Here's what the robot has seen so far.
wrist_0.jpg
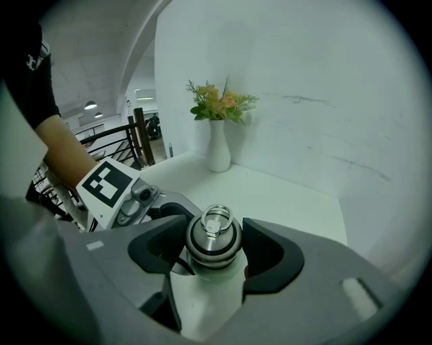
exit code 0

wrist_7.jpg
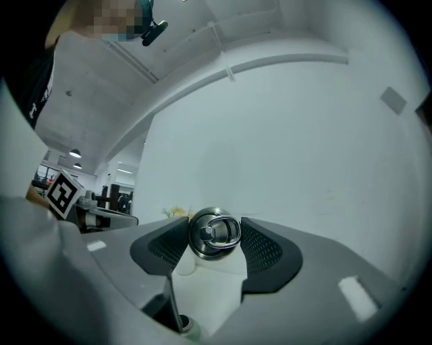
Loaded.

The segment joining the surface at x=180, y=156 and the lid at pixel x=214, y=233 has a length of 63.3 cm.
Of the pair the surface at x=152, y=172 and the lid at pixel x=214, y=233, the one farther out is the surface at x=152, y=172.
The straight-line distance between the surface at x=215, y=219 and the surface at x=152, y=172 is 84.0 cm.
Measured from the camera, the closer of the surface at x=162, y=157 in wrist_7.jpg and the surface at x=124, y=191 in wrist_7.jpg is the surface at x=162, y=157 in wrist_7.jpg.
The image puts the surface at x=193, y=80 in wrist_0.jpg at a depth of 41.2 cm.
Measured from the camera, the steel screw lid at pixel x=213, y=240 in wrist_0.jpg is 7.3 cm away.
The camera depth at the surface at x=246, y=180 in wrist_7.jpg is 43.4 cm.
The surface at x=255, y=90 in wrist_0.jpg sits 28.2 cm from the camera.
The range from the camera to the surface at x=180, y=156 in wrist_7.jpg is 64.8 cm.
